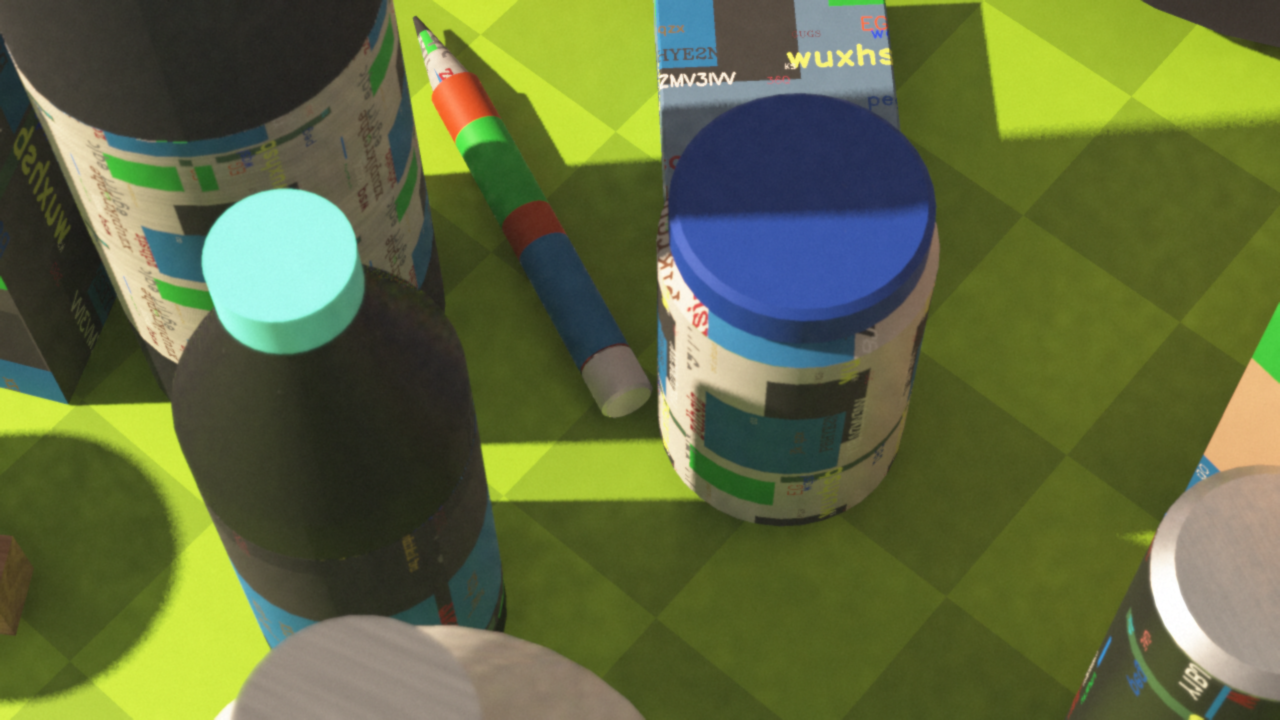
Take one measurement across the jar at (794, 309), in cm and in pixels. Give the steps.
Real size: about 6.6 cm
Endpoints: (657, 309), (928, 309)
Apparent size = 928 - 657 = 271 px
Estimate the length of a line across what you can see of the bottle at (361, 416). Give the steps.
Real size: about 6.3 cm
Endpoints: (180, 447), (472, 397)
Apparent size = sqrt((472 - 180)^2 + (447 - 397)^2) = 296 px
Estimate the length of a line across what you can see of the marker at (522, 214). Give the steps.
Real size: about 1.5 cm
Endpoints: (501, 226), (546, 201)
Apparent size = sqrt((546 - 501)^2 + (226 - 201)^2) = 51 px
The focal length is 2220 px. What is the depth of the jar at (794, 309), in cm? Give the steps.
Distance = focal length * real size / apparent size = 2220 * 6.6 / 271 = 54.1 cm
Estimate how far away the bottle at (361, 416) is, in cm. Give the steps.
Distance = focal length * real size / apparent size = 2220 * 6.3 / 296 = 47.2 cm
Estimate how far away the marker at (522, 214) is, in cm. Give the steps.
Distance = focal length * real size / apparent size = 2220 * 1.5 / 51 = 65.3 cm
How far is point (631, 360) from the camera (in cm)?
61.8
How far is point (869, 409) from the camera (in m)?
0.55
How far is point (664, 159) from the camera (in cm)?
63.5
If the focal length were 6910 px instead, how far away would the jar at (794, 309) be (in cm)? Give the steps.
Distance = focal length * real size / apparent size = 6910 * 6.6 / 271 = 168.3 cm
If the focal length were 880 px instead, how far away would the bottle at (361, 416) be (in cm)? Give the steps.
Distance = focal length * real size / apparent size = 880 * 6.3 / 296 = 18.7 cm
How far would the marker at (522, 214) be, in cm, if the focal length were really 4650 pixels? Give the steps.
Distance = focal length * real size / apparent size = 4650 * 1.5 / 51 = 136.8 cm
